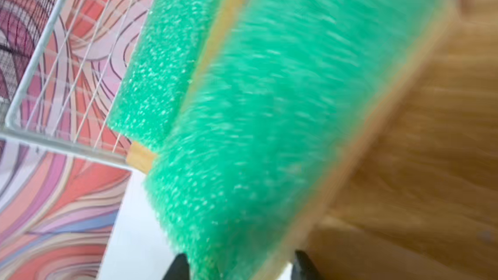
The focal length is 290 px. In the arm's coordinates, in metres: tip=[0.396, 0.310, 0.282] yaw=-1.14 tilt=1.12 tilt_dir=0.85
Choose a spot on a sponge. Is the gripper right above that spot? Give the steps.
Sponge: at (335, 35)
Going straight down, the gripper lands at: (231, 269)
Error right in the image ≈ 0.049 m
Error up in the image ≈ 0.060 m
Image right, in the arm's axes = (cos(yaw), sin(yaw)) = (cos(-1.14), sin(-1.14)) = (0.418, -0.909)
Image up, in the arm's axes = (-sin(yaw), cos(yaw)) = (0.909, 0.418)
Move = error right × image right + error up × image up = 0.049 × (0.418, -0.909) + 0.060 × (0.909, 0.418) = (0.075, -0.019) m
New position = tip + move = (0.396, 0.310) + (0.075, -0.019) = (0.471, 0.291) m
Length of the move = √(0.075² + (-0.019)²) = 0.077 m
Lined up (within 0.02 m)? 0.077 ≥ 0.02, so no
